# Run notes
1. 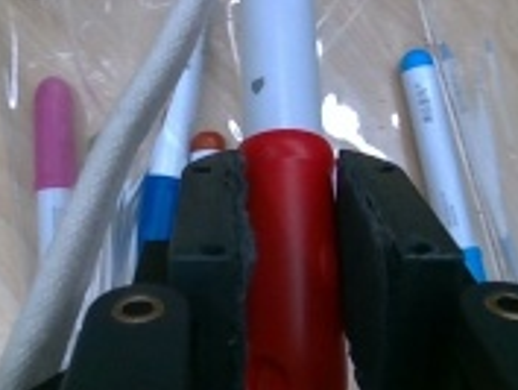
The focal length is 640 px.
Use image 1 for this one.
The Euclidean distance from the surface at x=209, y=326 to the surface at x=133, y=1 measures 9.0 inches.
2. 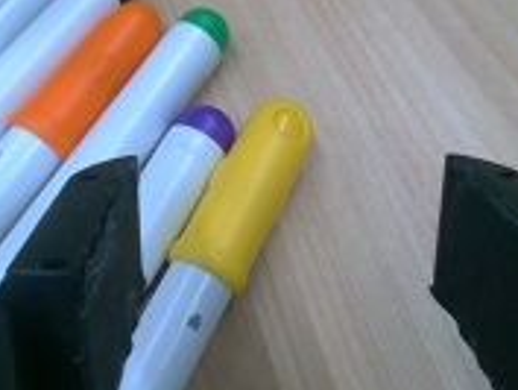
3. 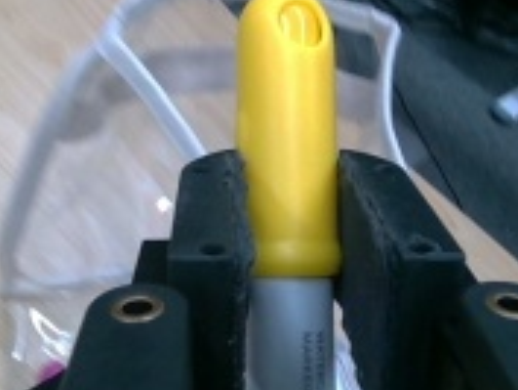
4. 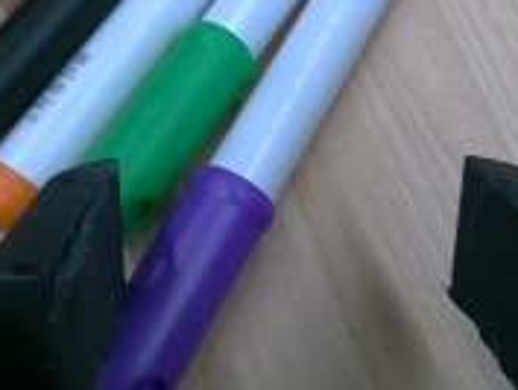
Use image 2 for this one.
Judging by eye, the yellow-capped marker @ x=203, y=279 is 5.1 inches from the camera.
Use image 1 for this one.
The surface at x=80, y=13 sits 10.7 inches from the camera.
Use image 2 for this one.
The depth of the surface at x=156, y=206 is 5.3 inches.
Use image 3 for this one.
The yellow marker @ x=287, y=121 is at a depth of 4.2 inches.
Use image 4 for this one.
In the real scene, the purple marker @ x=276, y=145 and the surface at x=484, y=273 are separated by 1.7 inches, point to point.
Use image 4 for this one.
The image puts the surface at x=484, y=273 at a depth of 3.5 inches.
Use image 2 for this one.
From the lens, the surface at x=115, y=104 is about 5.8 inches away.
